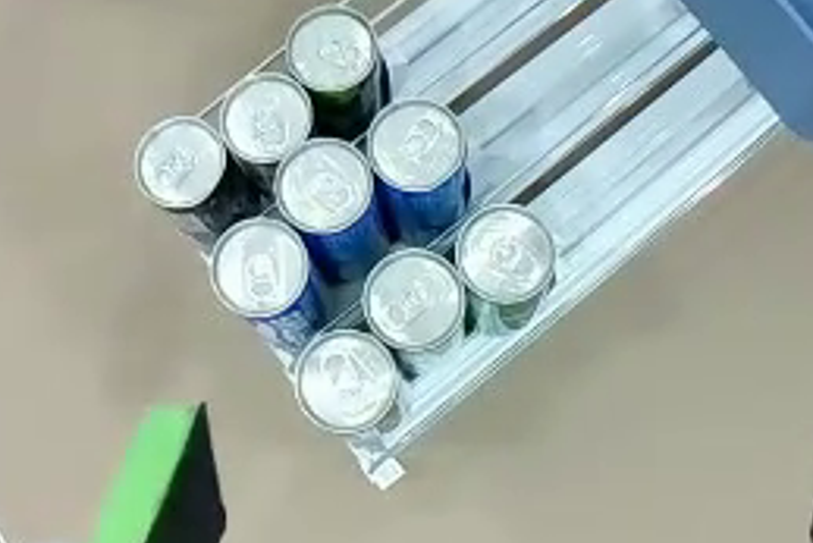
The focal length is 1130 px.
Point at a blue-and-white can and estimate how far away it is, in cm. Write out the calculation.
Pixel: (415, 136)
Edge pixels: (382, 182), (466, 157)
Span in pixels = sqrt((466 - 382)^2 + (182 - 157)^2) = 88 px
Actual span: about 4.6 cm
Depth = focal length * actual span / span in pixels = 1130 * 4.6 / 88 = 59.1 cm
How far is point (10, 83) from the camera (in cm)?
74.3
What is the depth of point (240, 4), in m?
0.77
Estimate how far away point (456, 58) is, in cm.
75.0
